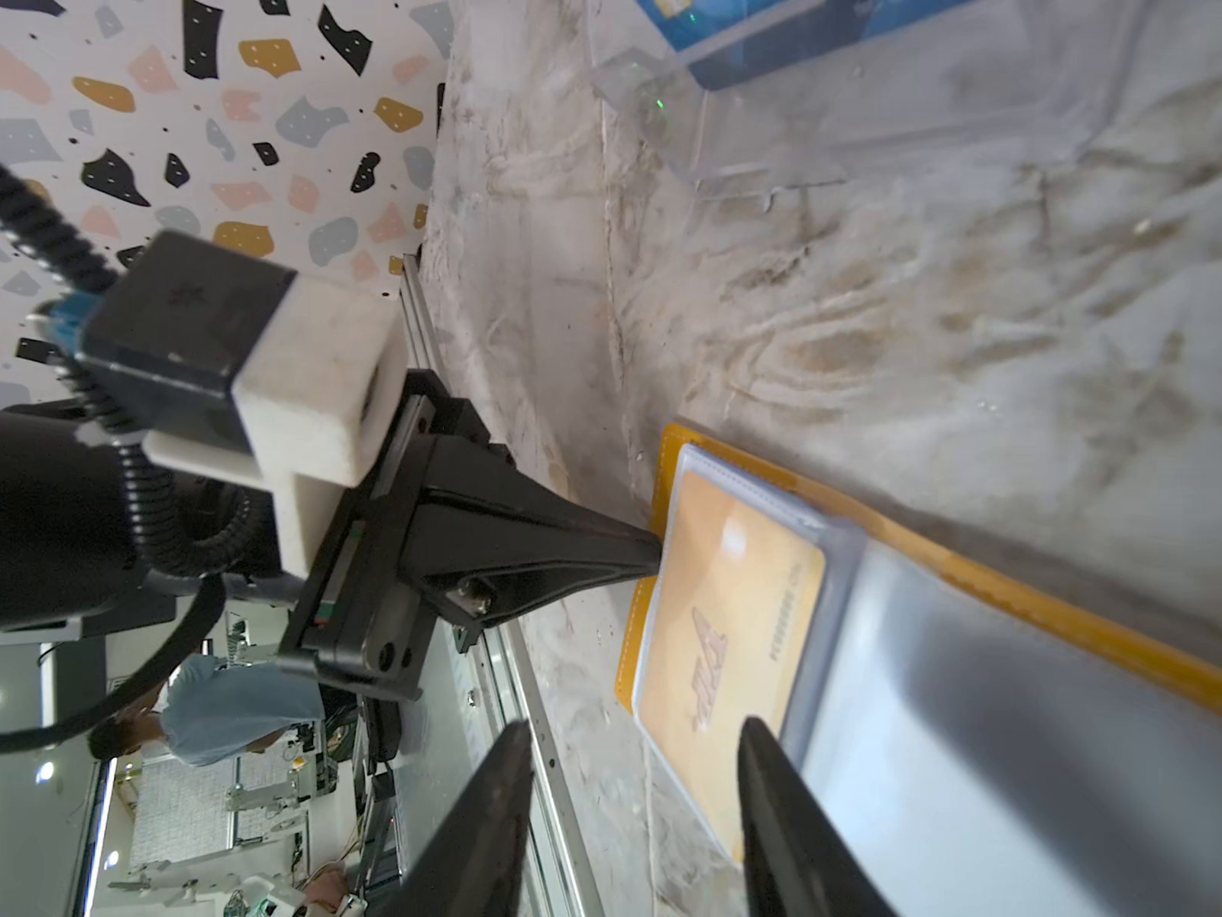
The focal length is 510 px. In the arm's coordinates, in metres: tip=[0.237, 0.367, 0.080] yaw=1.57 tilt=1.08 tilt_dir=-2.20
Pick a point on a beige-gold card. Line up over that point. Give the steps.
Beige-gold card: pixel (738, 584)
Going straight down, the gripper lands at: (799, 690)
Gap right in the picture ≈ -0.019 m
Gap up in the picture ≈ 0.021 m
Picture right, in the arm's axes = (cos(yaw), sin(yaw)) = (cos(1.57), sin(1.57)) = (0.001, 1.000)
Picture up, in the arm's axes = (-sin(yaw), cos(yaw)) = (-1.000, 0.001)
Move = gap right × picture right + gap up × picture up = -0.019 × (0.001, 1.000) + 0.021 × (-1.000, 0.001) = (-0.021, -0.019) m
New position = tip + move = (0.237, 0.367) + (-0.021, -0.019) = (0.216, 0.348) m
Length of the move = √((-0.021)² + (-0.019)²) = 0.028 m
Lined up to begin with (within 0.02 m)? 0.028 ≥ 0.02, so no
